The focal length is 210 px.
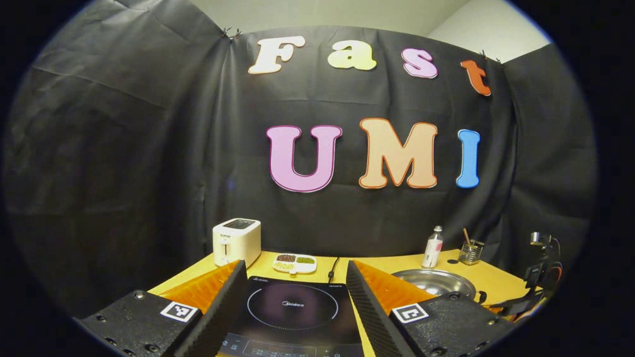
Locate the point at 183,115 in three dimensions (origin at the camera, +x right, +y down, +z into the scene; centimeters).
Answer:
(-50.9, -27.5, 61.0)

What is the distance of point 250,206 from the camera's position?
771mm

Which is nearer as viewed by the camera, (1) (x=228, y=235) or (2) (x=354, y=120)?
(1) (x=228, y=235)

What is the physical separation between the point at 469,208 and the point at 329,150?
687 millimetres

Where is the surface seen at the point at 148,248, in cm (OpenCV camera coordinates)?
(-54.7, 27.1, 45.1)

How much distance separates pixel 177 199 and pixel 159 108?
0.39 metres

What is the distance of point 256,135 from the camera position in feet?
2.46

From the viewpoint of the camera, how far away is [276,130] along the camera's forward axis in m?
0.72

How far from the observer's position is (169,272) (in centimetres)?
52.9

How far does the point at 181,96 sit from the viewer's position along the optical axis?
22.52 inches

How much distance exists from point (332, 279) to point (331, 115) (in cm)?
65.1

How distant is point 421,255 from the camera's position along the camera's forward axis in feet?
2.43

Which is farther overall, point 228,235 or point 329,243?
point 329,243

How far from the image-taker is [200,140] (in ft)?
2.39

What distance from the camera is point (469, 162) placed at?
2.276 ft

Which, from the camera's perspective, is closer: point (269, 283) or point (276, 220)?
point (269, 283)

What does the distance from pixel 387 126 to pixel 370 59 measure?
38.0 cm

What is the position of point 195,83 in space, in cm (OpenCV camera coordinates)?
(-49.7, -45.2, 63.8)

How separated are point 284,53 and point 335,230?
918 mm

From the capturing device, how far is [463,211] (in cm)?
71.9

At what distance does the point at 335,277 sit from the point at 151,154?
751mm
